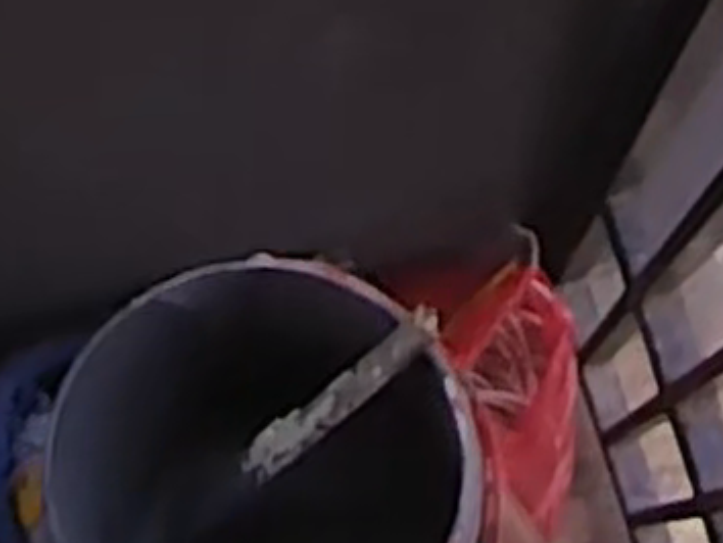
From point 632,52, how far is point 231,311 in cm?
38.3

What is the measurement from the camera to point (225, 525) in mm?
787

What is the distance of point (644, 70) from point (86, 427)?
0.473 m

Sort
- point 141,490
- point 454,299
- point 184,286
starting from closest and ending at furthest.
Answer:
point 184,286, point 141,490, point 454,299

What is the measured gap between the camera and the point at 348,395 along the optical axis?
2.171 feet

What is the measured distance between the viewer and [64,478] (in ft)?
2.129

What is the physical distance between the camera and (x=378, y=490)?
2.668ft

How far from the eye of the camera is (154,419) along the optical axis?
72.5cm

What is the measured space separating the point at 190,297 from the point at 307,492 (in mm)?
179

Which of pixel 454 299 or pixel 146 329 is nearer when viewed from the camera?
pixel 146 329

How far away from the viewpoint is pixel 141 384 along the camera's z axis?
0.695 m

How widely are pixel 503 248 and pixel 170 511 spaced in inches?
24.20

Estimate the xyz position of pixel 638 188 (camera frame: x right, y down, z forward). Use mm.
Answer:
(212, -63, 1143)

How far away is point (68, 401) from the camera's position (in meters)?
0.645

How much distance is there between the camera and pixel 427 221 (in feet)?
4.131

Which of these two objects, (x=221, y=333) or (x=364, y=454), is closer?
(x=221, y=333)

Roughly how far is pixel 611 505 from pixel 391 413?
0.783 m

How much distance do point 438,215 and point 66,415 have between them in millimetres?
657

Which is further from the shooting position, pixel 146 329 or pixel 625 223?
pixel 625 223

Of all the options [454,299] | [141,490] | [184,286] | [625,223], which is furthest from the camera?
[454,299]

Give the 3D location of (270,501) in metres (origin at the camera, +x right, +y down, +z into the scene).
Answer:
(-0.047, 0.119, 0.794)

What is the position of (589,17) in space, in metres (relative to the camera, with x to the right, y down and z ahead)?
(0.130, -0.145, 0.847)

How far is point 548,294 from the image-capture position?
4.511 feet
